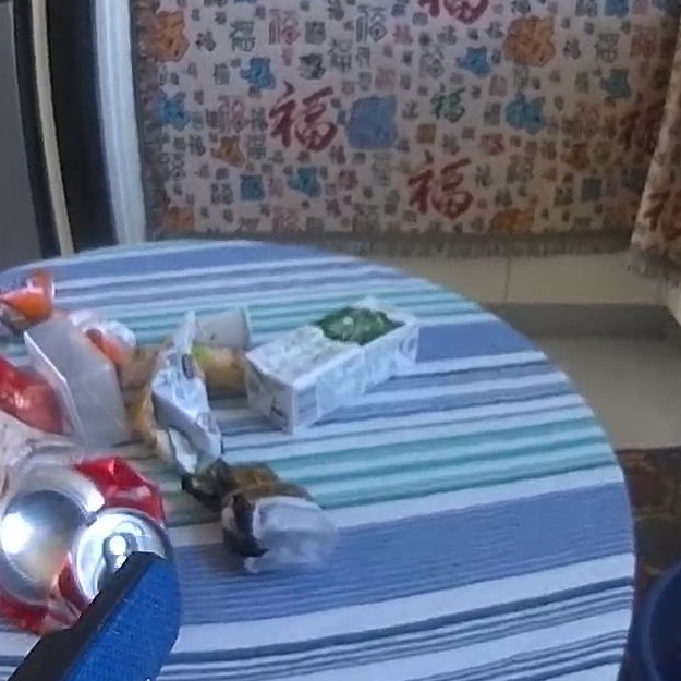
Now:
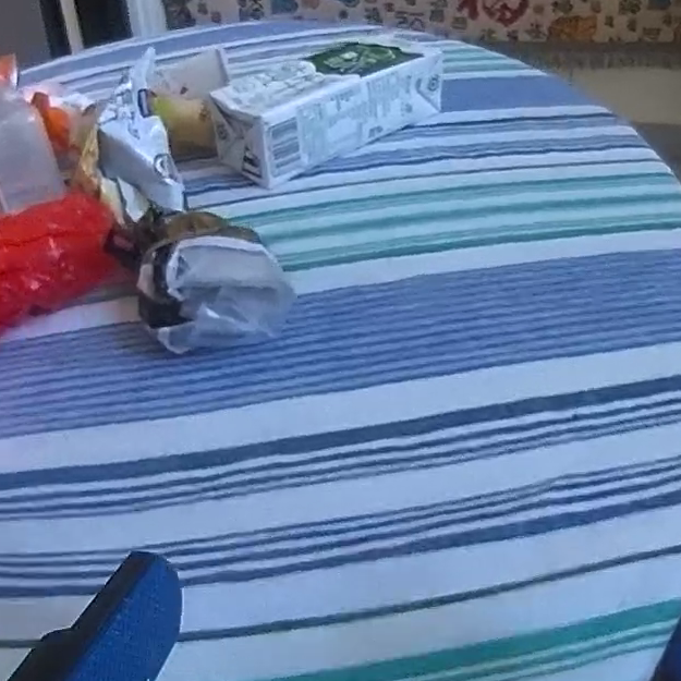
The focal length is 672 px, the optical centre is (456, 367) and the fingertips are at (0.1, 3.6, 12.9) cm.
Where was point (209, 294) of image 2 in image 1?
[282, 537]
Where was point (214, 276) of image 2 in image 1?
[286, 526]
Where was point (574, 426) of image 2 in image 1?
[526, 621]
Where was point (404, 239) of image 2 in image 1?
[401, 485]
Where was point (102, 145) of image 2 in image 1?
[157, 403]
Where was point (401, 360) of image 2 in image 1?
[410, 580]
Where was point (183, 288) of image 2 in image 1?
[263, 532]
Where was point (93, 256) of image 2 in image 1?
[177, 494]
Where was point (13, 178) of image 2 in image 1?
[84, 409]
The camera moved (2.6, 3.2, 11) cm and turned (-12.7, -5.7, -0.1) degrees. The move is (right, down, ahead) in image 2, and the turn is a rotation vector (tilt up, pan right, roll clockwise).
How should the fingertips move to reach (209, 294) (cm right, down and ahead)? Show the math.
Match in image 1: (282, 537)
Lens distortion: small
Without the rotation = (282, 537) rotated by (12.7, 5.7, 0.1) degrees = (356, 382)
Shift in x = 356 - 209 = 147 px
Pixels from centre = 356 - 456 = -100 px
Depth = (focal length * move right - pixels from centre * move ahead) / shift = (672 * 2.6 - (-100) * 11) / 147 = (1747.2 - (-1100)) / 147 = 2847.2 / 147 = 19.4 cm
Right of the camera ~ -7.5 cm
Down from the camera ~ -2.2 cm
From the fingertips = (right, down, depth) - fingertips = (-7.5, -2.2, 19.4) - (0.1, 3.6, 12.9) = (-7.6, -5.8, 6.5) cm
If I closed now, would that point be between the fingertips? no
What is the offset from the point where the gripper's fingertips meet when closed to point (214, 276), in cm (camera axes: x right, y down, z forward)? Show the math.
Match in image 1: (286, 526)
Lens distortion: small
Without the rotation = (286, 526) rotated by (12.7, 5.7, 0.1) degrees = (359, 372)
Shift in x = 359 - 214 = 145 px
Pixels from centre = 359 - 456 = -97 px
Depth = (focal length * move right - pixels from centre * move ahead) / shift = (672 * 2.6 - (-97) * 11) / 145 = (1747.2 - (-1067)) / 145 = 2814.2 / 145 = 19.4 cm
Right of the camera ~ -7.4 cm
Down from the camera ~ -2.8 cm
From the fingertips = (right, down, depth) - fingertips = (-7.4, -2.8, 19.4) - (0.1, 3.6, 12.9) = (-7.5, -6.4, 6.5) cm
If I closed now, would that point be between the fingertips? no
